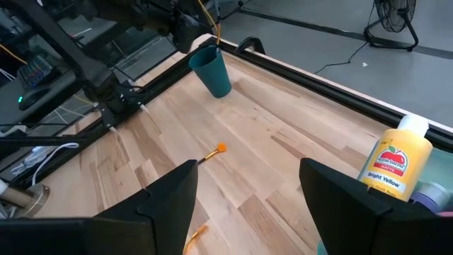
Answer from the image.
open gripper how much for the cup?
I'd say 66 mm.
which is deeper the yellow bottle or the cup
The more distant is the cup.
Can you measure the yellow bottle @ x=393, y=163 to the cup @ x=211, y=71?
roughly 388 mm
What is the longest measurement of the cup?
I make the cup about 128 mm.
